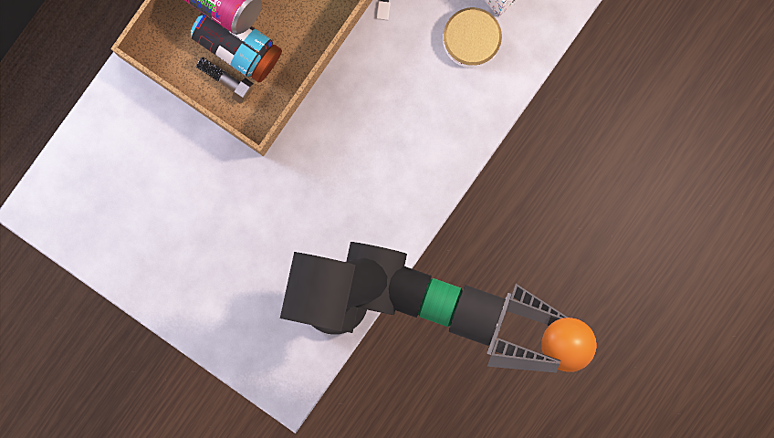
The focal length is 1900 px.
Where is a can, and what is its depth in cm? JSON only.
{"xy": [472, 37], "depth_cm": 275.8}
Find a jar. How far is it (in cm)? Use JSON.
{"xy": [238, 47], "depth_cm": 272.5}
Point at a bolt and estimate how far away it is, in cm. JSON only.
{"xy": [226, 80], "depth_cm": 276.1}
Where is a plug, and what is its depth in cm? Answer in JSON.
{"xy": [383, 10], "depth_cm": 278.9}
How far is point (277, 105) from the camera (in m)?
2.78
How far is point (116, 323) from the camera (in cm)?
358.2
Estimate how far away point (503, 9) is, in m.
2.75
